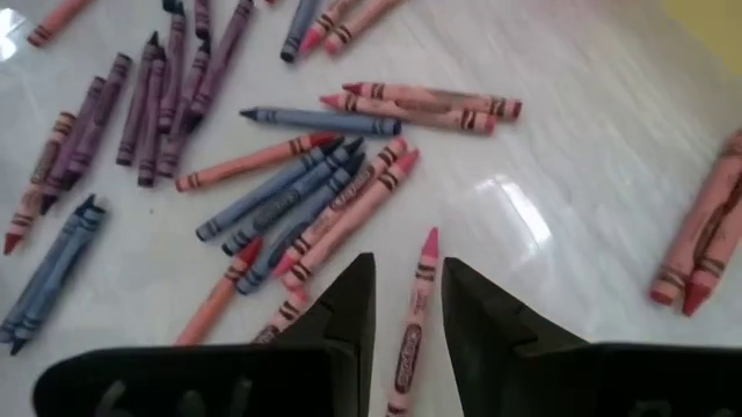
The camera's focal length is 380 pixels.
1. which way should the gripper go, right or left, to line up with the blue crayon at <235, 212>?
Left
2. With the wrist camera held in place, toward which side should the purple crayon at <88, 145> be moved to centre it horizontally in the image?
Right
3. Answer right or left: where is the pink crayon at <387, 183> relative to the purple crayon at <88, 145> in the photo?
Right
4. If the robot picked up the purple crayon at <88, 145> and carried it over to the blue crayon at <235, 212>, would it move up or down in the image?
Down
